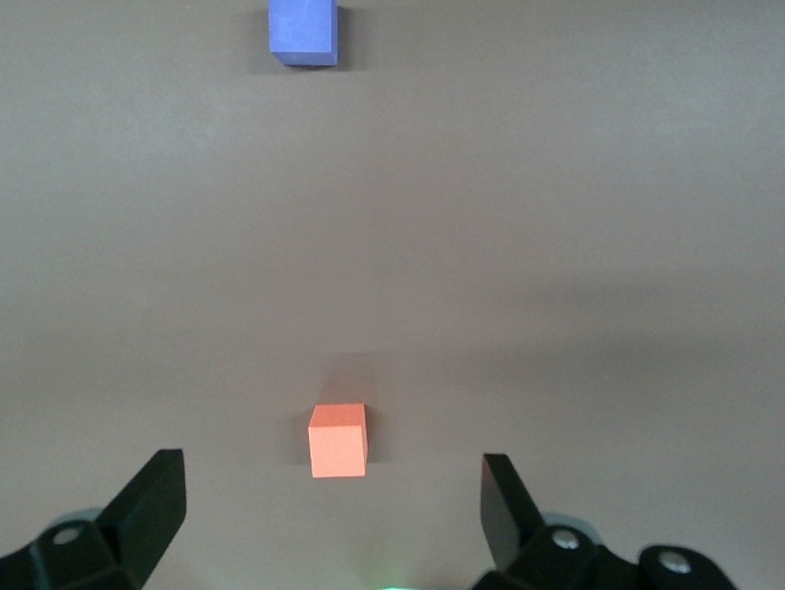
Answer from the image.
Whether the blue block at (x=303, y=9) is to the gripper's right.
Nope
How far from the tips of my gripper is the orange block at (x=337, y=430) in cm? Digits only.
41.8
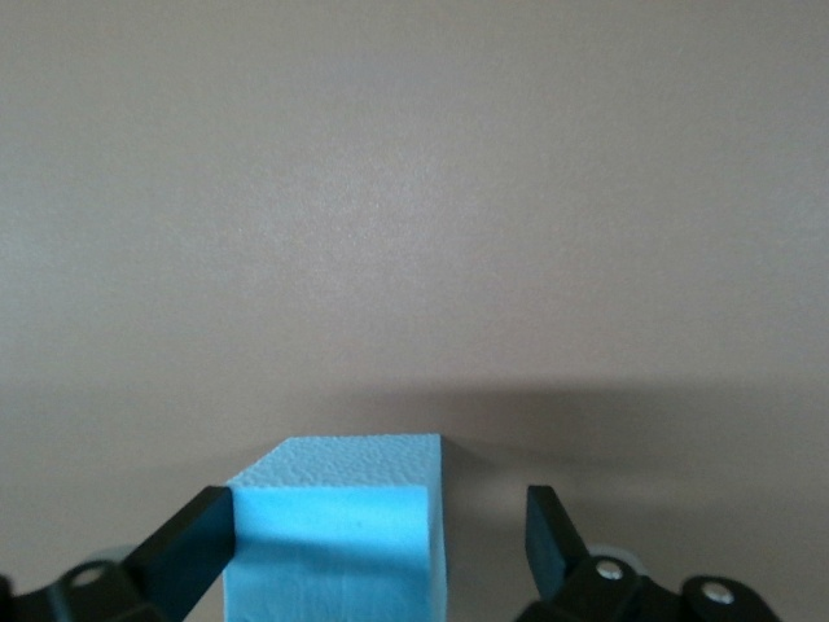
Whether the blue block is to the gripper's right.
Nope
